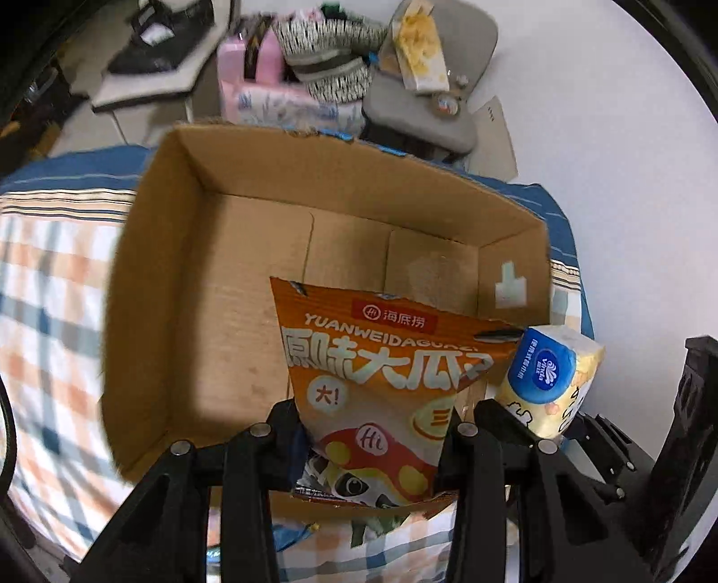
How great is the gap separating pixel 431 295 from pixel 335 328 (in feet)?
0.76

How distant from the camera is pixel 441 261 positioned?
0.988ft

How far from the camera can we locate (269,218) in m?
0.26

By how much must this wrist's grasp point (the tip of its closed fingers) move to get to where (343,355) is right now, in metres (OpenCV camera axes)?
(-0.004, -0.019, -0.053)

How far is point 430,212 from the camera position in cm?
25.5

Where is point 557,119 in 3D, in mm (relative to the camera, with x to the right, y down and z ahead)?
(520, -468, 457)

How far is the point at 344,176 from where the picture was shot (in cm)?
21.5

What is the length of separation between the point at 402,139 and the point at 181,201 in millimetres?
846

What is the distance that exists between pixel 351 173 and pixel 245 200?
0.12 meters

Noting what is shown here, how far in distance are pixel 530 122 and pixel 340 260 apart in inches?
29.52

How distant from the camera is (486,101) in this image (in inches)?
28.27

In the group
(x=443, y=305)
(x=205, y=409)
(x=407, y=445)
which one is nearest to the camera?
(x=407, y=445)

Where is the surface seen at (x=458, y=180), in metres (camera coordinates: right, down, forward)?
(0.083, -0.098, 0.201)

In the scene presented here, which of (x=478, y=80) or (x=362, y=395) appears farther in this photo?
(x=478, y=80)

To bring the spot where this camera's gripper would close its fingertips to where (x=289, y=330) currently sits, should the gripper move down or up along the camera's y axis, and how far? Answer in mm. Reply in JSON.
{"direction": "up", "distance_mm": 26}

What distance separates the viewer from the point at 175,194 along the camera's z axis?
17.2 centimetres

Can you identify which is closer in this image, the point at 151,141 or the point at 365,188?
the point at 365,188

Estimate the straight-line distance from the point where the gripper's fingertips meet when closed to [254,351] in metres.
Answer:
0.15

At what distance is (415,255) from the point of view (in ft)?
0.96

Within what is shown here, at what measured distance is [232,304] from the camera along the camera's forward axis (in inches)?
9.48

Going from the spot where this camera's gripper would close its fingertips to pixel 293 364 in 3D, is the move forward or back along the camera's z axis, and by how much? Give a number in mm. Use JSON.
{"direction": "back", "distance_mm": 47}

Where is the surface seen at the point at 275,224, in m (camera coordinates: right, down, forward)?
(-0.080, -0.074, 0.258)

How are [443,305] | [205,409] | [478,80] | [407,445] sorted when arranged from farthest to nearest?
[478,80] → [443,305] → [205,409] → [407,445]

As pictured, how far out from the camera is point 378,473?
0.246 feet

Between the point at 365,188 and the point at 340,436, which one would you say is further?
the point at 365,188

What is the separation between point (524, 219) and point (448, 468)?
248mm

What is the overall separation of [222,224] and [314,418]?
0.23 meters
